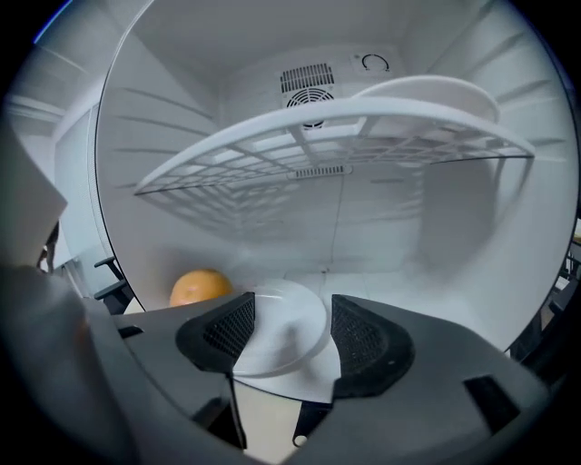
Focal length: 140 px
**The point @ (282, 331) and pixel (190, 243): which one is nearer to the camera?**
The point @ (282, 331).

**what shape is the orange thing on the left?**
it's roundish, like a ball.

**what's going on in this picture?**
a gripper is reaching into a white fridge-like compartment with a slatted shelf, a white plate and an orange fruit-like object at the bottom, and another white dish up on the shelf.

